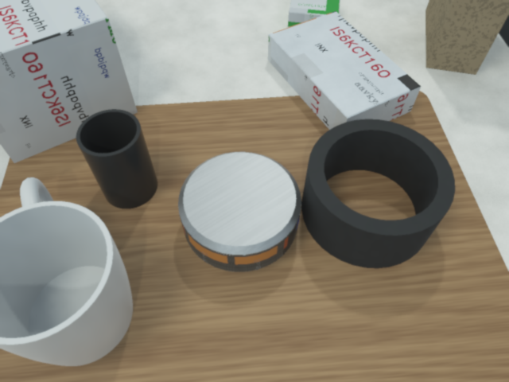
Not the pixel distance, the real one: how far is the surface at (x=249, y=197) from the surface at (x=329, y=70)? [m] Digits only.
0.15
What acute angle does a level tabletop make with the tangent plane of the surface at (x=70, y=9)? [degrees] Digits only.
0
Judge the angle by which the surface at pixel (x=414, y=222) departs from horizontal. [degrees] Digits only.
0
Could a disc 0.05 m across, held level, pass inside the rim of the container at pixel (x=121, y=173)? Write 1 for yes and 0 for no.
0
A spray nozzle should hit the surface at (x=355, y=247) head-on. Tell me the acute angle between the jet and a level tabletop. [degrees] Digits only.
0
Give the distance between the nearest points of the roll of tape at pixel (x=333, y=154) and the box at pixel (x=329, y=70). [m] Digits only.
0.02
